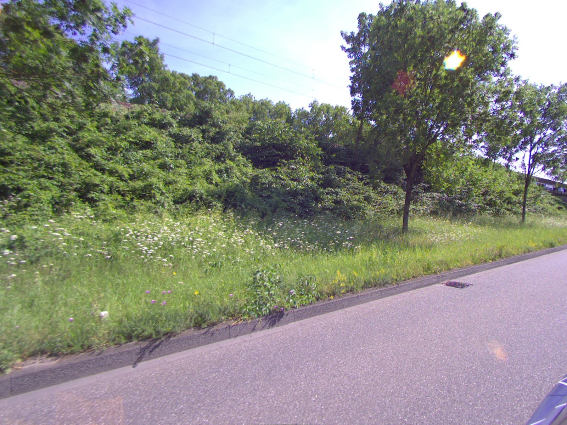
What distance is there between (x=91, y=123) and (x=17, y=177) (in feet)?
15.1

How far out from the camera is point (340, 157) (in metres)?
22.5

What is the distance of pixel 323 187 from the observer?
17337mm

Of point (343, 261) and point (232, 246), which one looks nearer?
point (343, 261)

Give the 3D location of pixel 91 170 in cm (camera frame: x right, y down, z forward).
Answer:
(-620, -132, 1142)

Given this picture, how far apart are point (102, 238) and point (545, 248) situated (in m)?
14.1

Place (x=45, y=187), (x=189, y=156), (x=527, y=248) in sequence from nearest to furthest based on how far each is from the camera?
(x=45, y=187) < (x=527, y=248) < (x=189, y=156)

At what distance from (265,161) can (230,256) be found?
402 inches

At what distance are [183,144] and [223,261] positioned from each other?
32.9 feet

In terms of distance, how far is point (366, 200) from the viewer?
17756 millimetres

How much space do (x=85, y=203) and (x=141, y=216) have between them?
1.93 m

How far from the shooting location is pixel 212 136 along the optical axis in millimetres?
17131

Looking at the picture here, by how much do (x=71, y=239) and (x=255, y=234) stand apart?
4.47 metres

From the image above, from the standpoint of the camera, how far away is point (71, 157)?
11094 millimetres

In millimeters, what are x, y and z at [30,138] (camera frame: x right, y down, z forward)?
(-8846, -2502, 12369)

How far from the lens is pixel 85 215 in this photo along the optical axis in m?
8.58

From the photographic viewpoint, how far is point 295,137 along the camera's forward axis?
1665 centimetres

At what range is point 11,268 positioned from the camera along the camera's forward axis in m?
5.62

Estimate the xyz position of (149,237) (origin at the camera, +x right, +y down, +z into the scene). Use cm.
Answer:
(-294, 52, 776)

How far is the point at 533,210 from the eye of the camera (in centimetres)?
2727

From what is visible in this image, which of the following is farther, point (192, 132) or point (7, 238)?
point (192, 132)

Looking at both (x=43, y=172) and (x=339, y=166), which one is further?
(x=339, y=166)

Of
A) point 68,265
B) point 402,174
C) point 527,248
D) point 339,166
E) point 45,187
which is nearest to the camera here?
point 68,265
